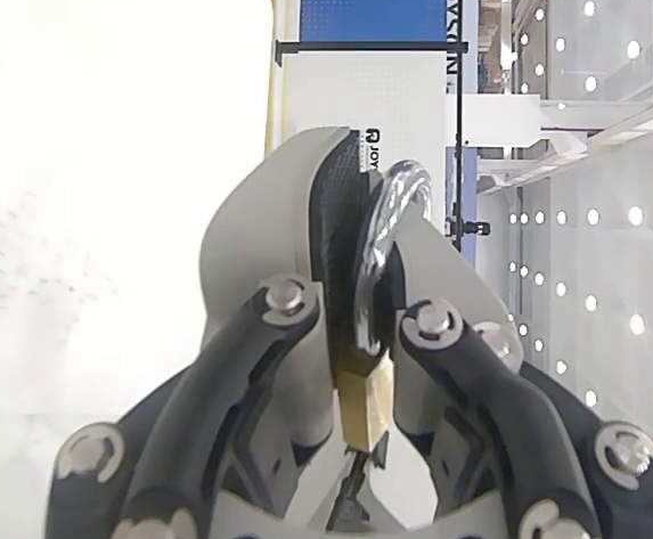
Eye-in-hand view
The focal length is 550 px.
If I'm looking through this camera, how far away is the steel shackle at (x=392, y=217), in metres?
Approx. 0.119 m.
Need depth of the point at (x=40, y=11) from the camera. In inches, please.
Approx. 11.7 in.
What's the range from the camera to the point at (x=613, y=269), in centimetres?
Approx. 585.3 cm.
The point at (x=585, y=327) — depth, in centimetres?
Approx. 639.8 cm.
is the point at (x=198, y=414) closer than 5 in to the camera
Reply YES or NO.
YES.
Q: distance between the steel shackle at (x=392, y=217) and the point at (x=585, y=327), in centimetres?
Approx. 702.5 cm.
